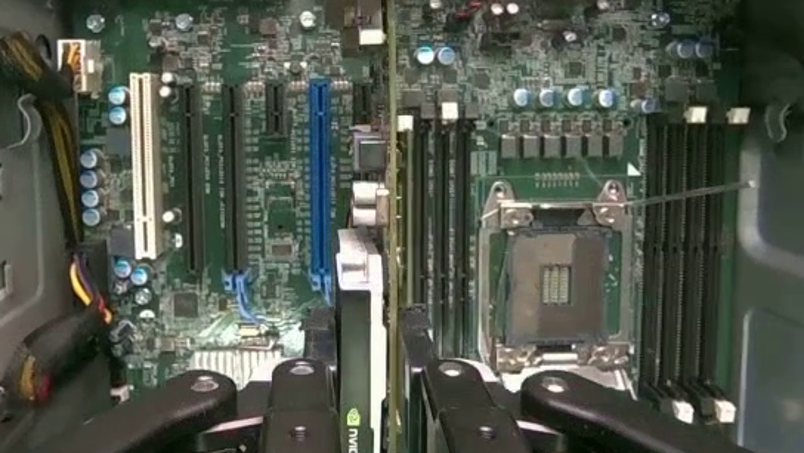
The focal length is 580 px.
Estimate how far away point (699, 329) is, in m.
0.289
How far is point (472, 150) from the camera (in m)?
0.282
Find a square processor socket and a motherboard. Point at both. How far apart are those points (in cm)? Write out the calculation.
Square processor socket: at (556, 267), depth ~ 28.5 cm
Motherboard: at (556, 107), depth ~ 28.1 cm
Gap across the image ~ 7.8 cm
Depth gap = 28.5 - 28.1 = 0.4 cm
Distance = sqrt(gap across the image**2 + depth gap**2) = sqrt(7.8**2 + 0.4**2) = 7.8 cm
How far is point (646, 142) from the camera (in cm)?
28.4
